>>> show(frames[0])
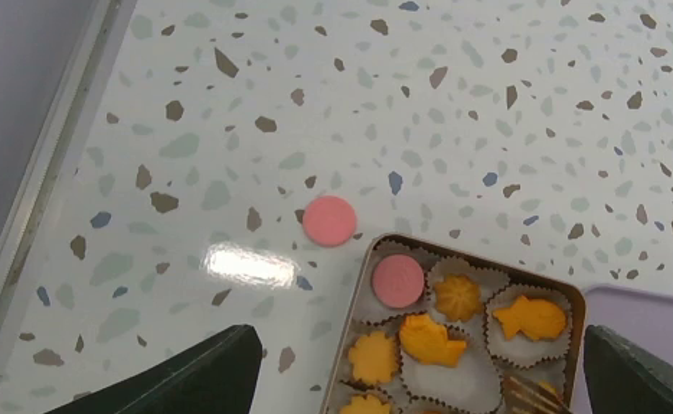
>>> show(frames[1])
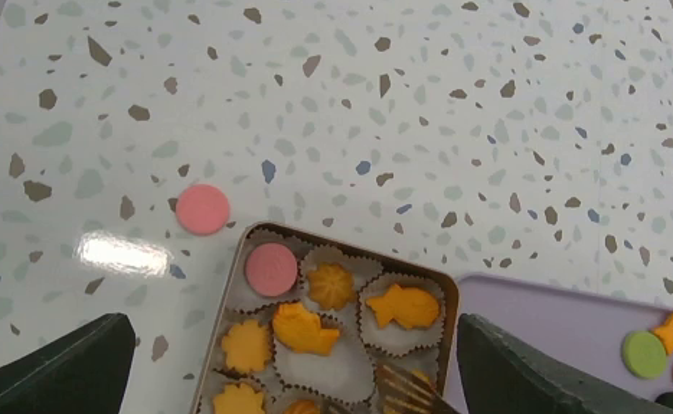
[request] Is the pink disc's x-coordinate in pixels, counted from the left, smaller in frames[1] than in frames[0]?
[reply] yes
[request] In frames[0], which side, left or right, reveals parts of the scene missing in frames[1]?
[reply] left
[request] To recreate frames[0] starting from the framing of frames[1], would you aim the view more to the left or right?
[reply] left
